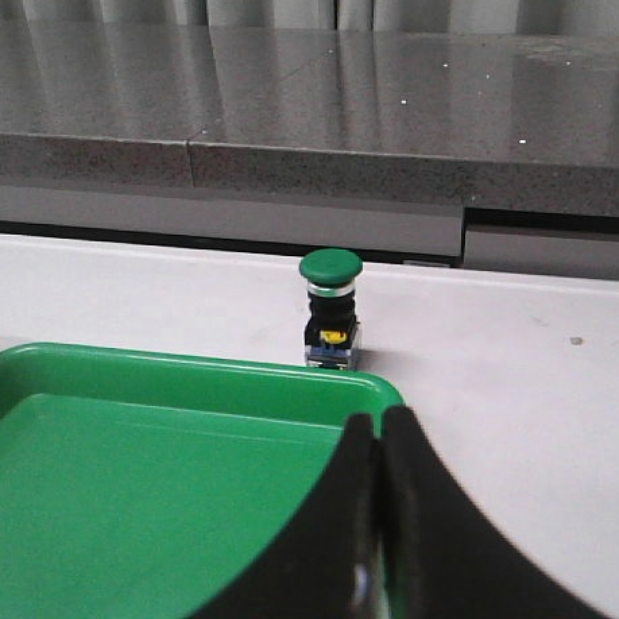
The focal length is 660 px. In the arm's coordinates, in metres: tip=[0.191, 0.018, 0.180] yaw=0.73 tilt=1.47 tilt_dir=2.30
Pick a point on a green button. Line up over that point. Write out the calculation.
Green button: pixel (329, 309)
Where the gripper would land: below the image
Error right in the image ~ -0.031 m
Error up in the image ~ 0.257 m
Image right, in the arm's axes = (cos(yaw), sin(yaw)) = (cos(0.73), sin(0.73)) = (0.745, 0.667)
Image up, in the arm's axes = (-sin(yaw), cos(yaw)) = (-0.667, 0.745)
Move = error right * image right + error up * image up = -0.031 * (0.745, 0.667) + 0.257 * (-0.667, 0.745) = (-0.195, 0.171) m
Target = tip + move = (0.191, 0.018) + (-0.195, 0.171) = (-0.004, 0.189) m
Length of the move = sqrt((-0.195)**2 + 0.171**2) = 0.259 m
Lined up before the move (within 0.02 m)? 0.259 >= 0.02, so no
